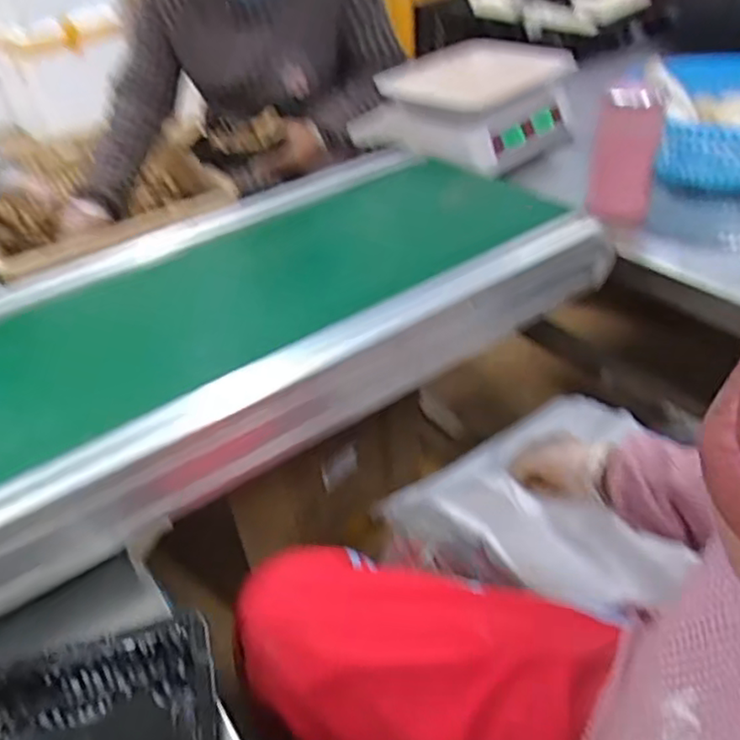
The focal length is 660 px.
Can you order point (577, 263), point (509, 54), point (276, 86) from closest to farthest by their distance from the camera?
1. point (577, 263)
2. point (509, 54)
3. point (276, 86)

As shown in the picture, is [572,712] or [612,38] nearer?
[572,712]

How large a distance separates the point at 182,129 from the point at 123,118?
129 millimetres

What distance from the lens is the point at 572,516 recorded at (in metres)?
0.670

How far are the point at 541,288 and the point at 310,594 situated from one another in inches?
15.65

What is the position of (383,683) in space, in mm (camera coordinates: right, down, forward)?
(10, 221, 461)

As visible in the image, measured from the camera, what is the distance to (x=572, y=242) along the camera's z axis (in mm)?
690

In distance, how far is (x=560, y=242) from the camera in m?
0.689

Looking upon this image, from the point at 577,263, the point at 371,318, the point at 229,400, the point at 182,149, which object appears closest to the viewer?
the point at 229,400

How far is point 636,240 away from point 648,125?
127mm

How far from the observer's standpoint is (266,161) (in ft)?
3.860

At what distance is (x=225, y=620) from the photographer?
3.631 feet

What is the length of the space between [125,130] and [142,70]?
123 mm

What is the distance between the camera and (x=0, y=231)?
1.339m

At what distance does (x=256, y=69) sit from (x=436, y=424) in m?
0.728

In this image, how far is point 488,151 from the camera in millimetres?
913

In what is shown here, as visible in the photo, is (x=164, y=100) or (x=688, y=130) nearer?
(x=688, y=130)

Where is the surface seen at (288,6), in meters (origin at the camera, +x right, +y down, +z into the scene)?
(-0.134, -0.600, 1.080)

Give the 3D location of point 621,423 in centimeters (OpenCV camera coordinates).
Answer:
(29.9, 6.4, 78.1)

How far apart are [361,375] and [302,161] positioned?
0.718m

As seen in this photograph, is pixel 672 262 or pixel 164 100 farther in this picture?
pixel 164 100

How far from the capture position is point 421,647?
0.466 m

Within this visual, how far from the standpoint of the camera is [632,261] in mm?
744
